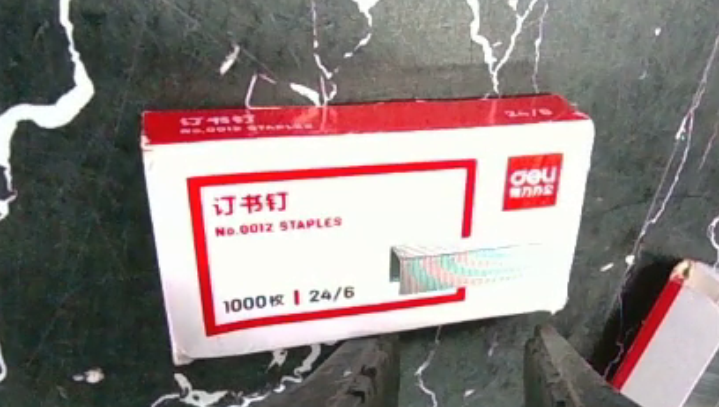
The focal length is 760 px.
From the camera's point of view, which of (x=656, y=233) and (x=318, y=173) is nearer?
(x=318, y=173)

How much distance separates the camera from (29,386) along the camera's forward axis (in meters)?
0.137

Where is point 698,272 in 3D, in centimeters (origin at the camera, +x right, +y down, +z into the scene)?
(6.9, 1.4, 14.8)

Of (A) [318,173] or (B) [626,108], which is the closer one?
(A) [318,173]

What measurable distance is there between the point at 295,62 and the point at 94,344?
6.0 centimetres

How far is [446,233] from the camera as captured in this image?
123mm

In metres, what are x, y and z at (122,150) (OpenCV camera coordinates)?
(-0.035, -0.008, 0.123)

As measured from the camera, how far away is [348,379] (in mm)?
110

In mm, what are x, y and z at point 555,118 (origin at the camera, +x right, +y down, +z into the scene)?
(32, -14, 120)

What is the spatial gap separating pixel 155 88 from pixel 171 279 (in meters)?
0.028

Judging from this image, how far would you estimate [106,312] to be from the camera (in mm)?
134

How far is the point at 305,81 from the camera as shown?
0.406 ft

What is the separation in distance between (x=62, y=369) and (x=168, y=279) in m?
0.035

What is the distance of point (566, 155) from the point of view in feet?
0.397

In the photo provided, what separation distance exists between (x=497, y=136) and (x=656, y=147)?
46 mm

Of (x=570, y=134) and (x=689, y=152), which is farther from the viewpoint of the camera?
(x=689, y=152)

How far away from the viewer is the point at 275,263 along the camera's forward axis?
11.9 centimetres

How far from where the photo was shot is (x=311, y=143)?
11.2cm

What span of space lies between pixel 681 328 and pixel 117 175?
11.1cm

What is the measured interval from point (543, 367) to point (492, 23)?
0.056 meters

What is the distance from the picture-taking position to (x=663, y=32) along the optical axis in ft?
0.437
